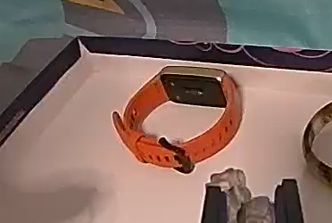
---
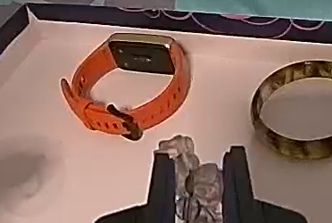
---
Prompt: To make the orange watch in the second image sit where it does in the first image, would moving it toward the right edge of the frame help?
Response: yes

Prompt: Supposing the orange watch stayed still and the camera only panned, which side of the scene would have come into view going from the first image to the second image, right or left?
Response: right

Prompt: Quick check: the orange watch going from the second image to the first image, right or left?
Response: right

